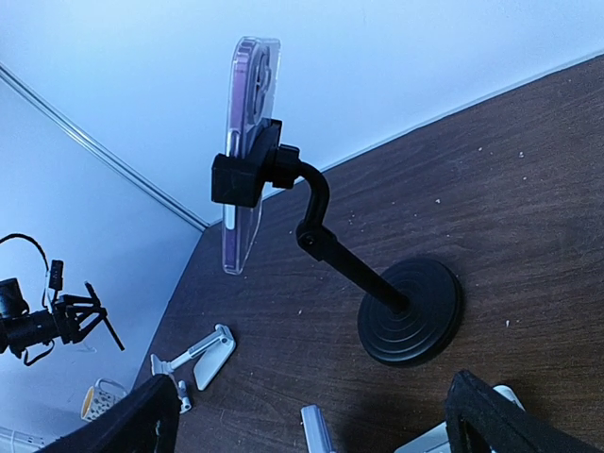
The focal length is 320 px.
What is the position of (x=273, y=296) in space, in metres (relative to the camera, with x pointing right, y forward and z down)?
(-0.052, 0.484, 0.111)

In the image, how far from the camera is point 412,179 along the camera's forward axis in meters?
0.404

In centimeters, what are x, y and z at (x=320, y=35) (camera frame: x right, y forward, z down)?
(2.0, 41.9, -28.1)

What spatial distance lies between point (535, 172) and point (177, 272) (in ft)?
3.094

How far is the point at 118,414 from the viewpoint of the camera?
0.063 metres

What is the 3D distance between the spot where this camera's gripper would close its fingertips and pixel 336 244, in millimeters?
144

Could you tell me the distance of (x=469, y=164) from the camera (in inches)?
13.48

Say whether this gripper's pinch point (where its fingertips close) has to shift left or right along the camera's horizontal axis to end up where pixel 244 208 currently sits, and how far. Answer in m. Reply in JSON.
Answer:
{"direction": "left", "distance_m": 0.037}

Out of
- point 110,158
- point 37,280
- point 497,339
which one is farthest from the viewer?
point 110,158

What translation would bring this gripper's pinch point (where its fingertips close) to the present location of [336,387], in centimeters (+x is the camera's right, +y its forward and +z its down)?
(2.9, 20.9, 11.3)

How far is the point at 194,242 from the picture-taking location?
1.000 meters

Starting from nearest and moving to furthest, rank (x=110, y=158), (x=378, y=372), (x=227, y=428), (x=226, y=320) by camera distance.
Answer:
(x=378, y=372), (x=227, y=428), (x=226, y=320), (x=110, y=158)

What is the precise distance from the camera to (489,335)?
221 mm

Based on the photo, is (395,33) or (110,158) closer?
(395,33)

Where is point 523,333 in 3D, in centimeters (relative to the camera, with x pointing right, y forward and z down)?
(16.8, 20.0, 8.4)

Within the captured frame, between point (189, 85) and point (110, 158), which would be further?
point (110, 158)

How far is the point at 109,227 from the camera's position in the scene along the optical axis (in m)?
0.818

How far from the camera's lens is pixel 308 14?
39.6cm

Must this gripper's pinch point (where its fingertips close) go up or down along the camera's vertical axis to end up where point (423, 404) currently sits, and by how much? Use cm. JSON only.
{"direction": "down", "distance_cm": 9.5}

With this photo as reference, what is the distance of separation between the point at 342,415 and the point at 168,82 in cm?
65.2

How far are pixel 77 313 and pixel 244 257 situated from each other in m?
0.477

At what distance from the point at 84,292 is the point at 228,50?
2.379ft

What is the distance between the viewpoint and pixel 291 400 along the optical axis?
33.0cm

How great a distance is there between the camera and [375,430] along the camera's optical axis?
240mm

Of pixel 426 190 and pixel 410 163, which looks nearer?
pixel 426 190

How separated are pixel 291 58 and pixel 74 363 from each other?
904 millimetres

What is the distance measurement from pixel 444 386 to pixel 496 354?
5.0 centimetres
